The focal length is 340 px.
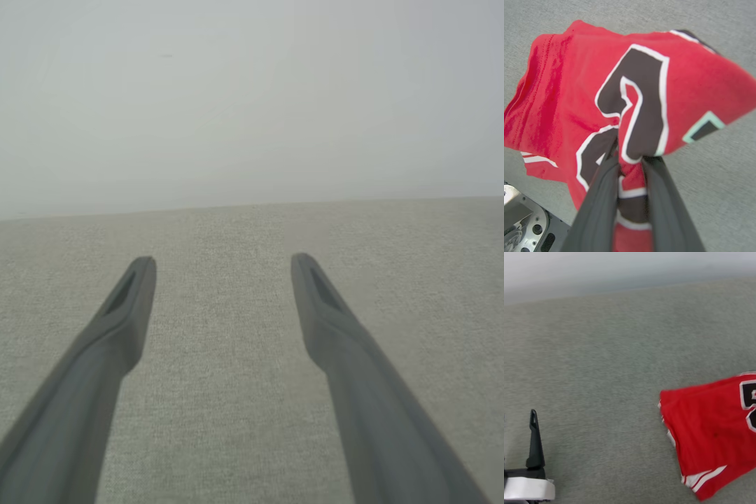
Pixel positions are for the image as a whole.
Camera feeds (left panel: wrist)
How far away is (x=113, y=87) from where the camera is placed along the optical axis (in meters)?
0.477

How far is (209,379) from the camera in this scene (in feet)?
0.670

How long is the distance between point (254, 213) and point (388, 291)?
7.04 inches

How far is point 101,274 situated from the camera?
0.289 meters

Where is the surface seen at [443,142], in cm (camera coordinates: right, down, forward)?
(32.4, -18.8, 58.1)

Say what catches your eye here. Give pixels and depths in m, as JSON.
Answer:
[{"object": "pale wall", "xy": [211, 105], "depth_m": 0.506}]

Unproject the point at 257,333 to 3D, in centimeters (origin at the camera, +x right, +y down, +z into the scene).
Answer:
(0.4, 5.5, 23.5)

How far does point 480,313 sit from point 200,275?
214mm

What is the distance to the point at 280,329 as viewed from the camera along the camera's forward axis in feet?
0.778

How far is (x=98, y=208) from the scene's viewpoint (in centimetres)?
57.0

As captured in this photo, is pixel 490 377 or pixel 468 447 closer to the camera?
pixel 468 447

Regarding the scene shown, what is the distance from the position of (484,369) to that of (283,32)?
46.5 centimetres

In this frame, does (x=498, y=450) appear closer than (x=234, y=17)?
Yes

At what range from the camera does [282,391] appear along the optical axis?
7.84 inches

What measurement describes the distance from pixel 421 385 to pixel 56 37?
22.28 inches

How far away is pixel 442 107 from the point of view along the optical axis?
1.800 ft

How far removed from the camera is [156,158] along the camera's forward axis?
1.763 feet

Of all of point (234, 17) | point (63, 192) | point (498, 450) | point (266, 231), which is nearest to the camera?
point (498, 450)
